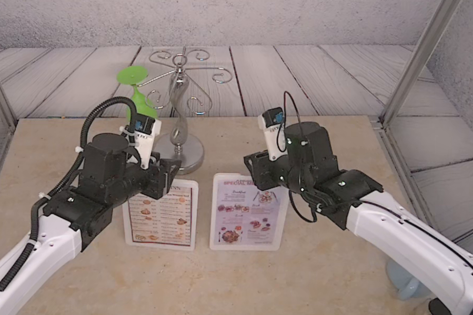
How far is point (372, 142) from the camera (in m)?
1.190
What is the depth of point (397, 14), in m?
1.010
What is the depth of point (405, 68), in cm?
112.1
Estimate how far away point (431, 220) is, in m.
1.062
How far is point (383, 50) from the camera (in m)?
1.093
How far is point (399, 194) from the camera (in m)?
1.066
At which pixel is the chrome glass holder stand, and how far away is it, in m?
(184, 149), 1.135 m
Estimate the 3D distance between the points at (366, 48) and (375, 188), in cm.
65.9
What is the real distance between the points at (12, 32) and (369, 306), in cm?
108.7
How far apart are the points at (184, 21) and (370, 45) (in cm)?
51.4
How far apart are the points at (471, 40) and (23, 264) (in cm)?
104.6
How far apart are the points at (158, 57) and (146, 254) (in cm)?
48.4
